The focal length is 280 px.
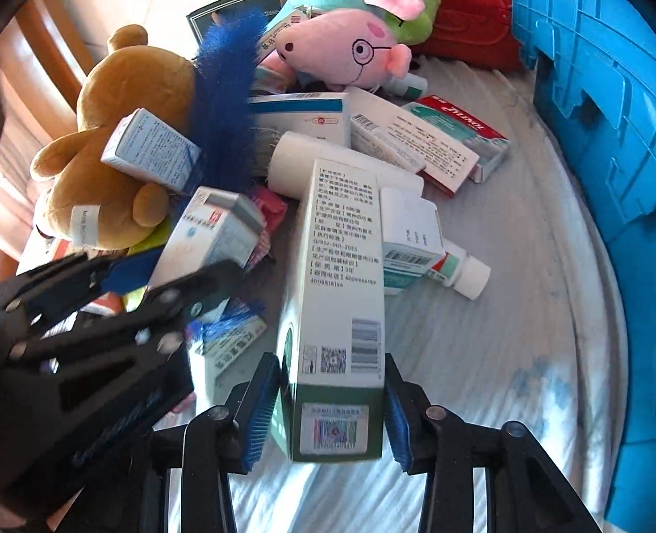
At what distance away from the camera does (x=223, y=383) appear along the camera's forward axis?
0.157 m

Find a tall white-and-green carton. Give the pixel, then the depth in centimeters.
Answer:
(337, 305), 10.0 centimeters

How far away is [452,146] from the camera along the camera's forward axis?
186 mm

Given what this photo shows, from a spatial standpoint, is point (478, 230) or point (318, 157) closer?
point (318, 157)

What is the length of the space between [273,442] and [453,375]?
12.0 cm

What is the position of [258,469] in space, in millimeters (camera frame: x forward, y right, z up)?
(135, -45, -128)

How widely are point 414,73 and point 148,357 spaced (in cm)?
43.5

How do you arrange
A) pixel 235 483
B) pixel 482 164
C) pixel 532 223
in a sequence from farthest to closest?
pixel 482 164
pixel 532 223
pixel 235 483

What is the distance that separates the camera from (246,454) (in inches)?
2.35

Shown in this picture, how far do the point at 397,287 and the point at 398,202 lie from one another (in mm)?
53

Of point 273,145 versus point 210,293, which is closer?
point 210,293

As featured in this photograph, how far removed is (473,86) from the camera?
28.3 cm

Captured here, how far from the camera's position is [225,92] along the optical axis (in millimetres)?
157

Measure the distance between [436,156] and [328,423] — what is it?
19.5 cm

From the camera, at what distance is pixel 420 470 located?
57 millimetres

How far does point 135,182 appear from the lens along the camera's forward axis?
134 millimetres

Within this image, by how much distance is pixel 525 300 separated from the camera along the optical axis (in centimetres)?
15.6

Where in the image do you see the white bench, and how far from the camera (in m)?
[488, 363], 0.145 m

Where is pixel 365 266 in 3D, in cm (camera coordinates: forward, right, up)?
(11.1, 1.5, 0.0)
